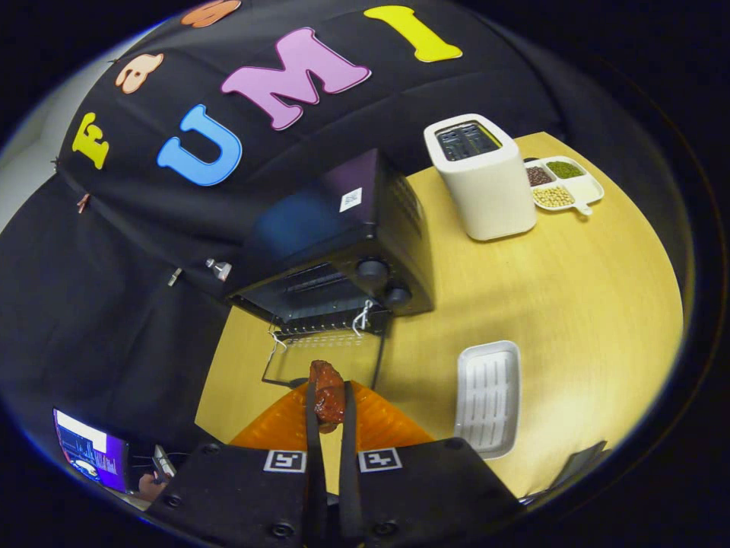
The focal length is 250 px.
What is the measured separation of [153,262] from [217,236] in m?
0.403

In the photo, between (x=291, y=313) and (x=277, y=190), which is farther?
(x=277, y=190)

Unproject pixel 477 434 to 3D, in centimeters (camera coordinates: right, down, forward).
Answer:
(14.9, 21.7, 21.7)

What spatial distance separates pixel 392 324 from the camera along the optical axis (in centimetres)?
40.1

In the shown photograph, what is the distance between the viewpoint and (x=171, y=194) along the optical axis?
745mm

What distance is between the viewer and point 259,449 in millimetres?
59

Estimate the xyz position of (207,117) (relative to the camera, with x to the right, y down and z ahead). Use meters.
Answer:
(-0.471, -0.594, 0.521)

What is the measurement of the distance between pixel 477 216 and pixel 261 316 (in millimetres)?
443

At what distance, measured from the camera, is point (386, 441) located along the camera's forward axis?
2.93 inches

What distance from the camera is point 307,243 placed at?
311mm

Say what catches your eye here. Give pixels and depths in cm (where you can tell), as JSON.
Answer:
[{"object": "white slot toaster", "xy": [480, 179], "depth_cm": 28.4}, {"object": "lit screen", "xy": [88, 449]}, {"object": "black toaster oven", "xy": [335, 251], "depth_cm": 27.4}, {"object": "white ridged tray", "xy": [489, 396], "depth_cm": 24.4}]

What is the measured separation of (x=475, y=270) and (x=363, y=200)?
212 mm

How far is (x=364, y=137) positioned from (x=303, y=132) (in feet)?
0.604

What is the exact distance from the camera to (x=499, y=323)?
29.7 cm

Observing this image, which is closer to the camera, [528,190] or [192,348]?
[528,190]

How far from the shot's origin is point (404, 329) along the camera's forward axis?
384mm

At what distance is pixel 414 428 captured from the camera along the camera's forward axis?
0.083m

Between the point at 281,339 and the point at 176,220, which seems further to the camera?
the point at 176,220
